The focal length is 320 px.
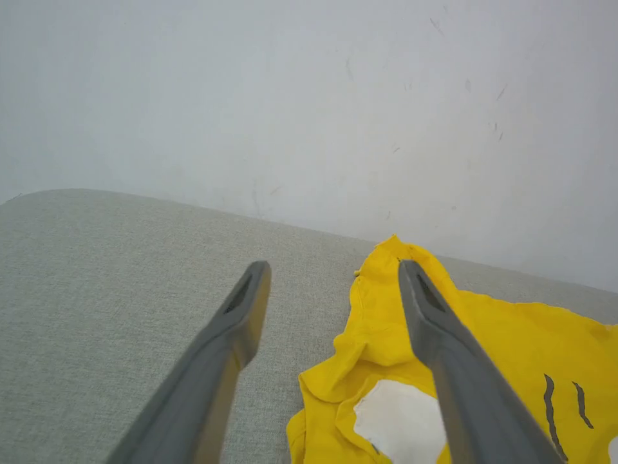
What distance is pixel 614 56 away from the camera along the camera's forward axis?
466mm

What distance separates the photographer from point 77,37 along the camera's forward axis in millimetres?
504

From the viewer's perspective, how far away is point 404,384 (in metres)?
0.233

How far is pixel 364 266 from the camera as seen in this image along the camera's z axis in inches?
13.35

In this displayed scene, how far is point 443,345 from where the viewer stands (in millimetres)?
72

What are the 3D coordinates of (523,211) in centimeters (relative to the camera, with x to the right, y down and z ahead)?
(44.3, -4.3, 61.0)

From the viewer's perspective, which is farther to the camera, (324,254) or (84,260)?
(324,254)

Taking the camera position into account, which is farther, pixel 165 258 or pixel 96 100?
pixel 96 100

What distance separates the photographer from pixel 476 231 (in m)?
0.638

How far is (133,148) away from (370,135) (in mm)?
416

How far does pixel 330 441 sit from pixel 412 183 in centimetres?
49.4

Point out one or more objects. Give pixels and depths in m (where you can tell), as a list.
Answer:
- garment [515, 374]
- pale wall [347, 96]: 0.525 m

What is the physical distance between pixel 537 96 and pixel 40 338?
717 millimetres

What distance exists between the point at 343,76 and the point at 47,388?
0.510 m

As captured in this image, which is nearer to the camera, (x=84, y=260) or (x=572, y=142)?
(x=84, y=260)

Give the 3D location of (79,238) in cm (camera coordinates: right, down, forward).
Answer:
(-24.3, 0.6, 36.4)

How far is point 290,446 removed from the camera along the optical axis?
0.194m

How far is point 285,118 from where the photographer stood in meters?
0.548
